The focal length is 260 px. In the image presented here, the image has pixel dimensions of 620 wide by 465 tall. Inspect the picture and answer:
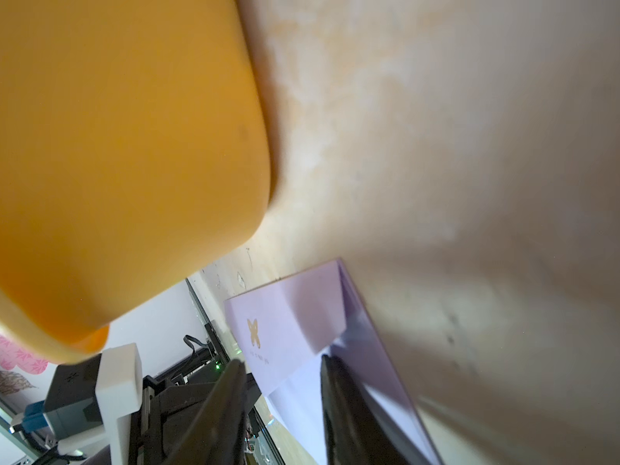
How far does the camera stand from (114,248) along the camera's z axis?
5.3 centimetres

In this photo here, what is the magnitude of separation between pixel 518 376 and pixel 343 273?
0.04 m

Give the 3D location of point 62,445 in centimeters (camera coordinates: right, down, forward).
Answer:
(-15.1, 12.1, 14.8)

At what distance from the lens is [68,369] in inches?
6.01

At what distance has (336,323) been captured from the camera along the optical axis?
80mm

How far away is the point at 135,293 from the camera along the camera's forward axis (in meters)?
0.07

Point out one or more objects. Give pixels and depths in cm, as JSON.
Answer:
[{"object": "orange storage box", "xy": [83, 161], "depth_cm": 4.4}]

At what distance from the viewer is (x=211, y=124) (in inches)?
2.32

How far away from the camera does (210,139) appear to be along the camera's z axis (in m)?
0.06

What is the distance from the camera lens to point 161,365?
0.71m

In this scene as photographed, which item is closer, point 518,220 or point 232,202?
point 518,220

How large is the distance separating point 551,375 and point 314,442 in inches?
6.38

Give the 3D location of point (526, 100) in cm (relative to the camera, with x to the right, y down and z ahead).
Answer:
(2.5, -1.4, 3.3)

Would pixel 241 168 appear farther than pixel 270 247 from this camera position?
No

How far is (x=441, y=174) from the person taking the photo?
4.3 centimetres

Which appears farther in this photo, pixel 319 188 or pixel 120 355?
pixel 120 355

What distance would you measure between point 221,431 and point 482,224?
7.0 centimetres

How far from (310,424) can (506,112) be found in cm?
17.3
